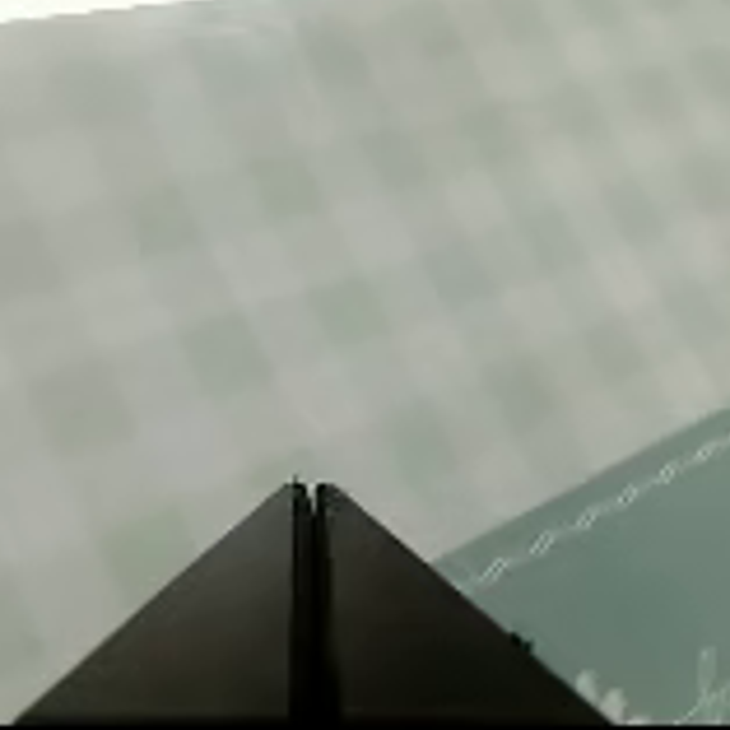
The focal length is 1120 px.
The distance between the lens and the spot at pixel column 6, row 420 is 18 inches.
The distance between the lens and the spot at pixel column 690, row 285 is 26 inches.
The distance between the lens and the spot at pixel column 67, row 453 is 18 inches.
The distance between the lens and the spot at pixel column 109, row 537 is 18 inches.
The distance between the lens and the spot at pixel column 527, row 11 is 27 inches.
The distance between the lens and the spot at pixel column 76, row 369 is 19 inches.
